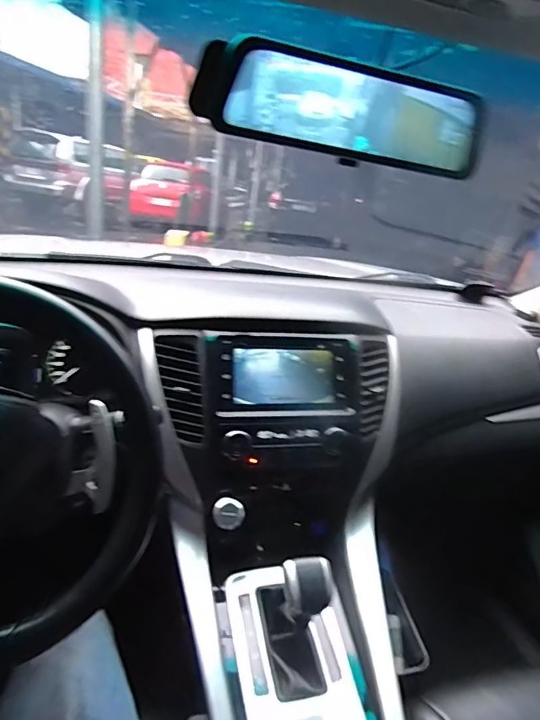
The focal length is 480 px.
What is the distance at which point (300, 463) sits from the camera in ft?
2.313

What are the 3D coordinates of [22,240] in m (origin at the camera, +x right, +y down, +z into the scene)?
(-0.725, -0.349, 1.406)

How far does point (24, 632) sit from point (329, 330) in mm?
536

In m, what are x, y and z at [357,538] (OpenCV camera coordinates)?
(0.134, 0.274, 0.726)

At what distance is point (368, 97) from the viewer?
41.9cm

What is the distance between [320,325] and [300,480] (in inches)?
9.36

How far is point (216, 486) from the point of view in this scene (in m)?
0.687

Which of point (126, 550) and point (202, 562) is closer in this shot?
point (126, 550)

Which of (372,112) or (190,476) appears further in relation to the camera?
(190,476)

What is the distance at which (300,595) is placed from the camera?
58.8cm

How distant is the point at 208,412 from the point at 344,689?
15.49 inches

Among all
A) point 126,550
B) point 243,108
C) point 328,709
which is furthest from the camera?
point 328,709

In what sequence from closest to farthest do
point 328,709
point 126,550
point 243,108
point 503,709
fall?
point 243,108
point 126,550
point 328,709
point 503,709

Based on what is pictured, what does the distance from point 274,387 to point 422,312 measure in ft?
1.303

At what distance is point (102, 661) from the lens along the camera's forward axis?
1.784 ft

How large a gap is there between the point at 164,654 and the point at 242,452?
284 mm

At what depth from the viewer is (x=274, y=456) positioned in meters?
0.697

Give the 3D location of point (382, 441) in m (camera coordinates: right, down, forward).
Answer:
(0.178, 0.129, 0.752)

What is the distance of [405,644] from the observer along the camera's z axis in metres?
0.772

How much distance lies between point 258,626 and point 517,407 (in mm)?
628

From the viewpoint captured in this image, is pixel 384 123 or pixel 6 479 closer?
pixel 384 123

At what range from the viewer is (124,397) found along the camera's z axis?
59.8 centimetres

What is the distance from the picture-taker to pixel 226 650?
24.19 inches
